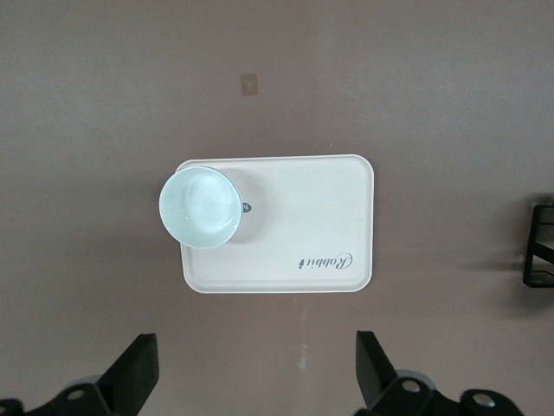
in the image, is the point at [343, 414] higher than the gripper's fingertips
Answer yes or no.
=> No.
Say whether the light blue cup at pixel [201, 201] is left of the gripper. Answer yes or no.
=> Yes.
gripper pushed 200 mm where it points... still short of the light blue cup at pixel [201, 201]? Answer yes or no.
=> Yes.
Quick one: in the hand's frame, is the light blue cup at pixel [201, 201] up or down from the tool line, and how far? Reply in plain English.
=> Estimate: 47 mm up.
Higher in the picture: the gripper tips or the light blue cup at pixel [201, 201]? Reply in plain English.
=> In the picture, the light blue cup at pixel [201, 201] appears higher than the gripper tips.
